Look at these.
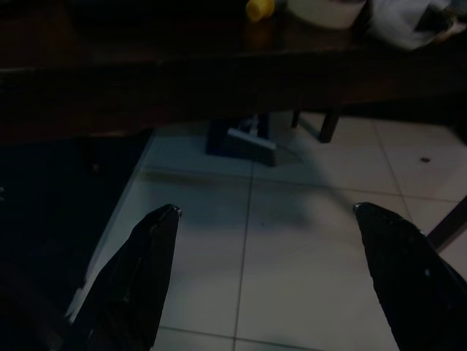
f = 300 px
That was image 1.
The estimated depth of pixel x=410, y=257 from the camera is 0.08 metres.
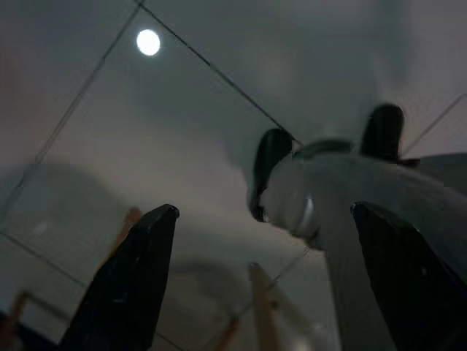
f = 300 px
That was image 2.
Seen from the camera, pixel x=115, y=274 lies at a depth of 0.07 metres.
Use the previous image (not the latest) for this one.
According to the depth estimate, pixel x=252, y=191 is 1.09 metres from the camera.
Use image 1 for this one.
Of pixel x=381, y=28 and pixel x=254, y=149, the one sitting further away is pixel x=254, y=149.
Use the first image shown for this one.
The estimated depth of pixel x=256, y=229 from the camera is 0.97 metres.
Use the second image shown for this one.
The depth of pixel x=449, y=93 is 0.60 metres.
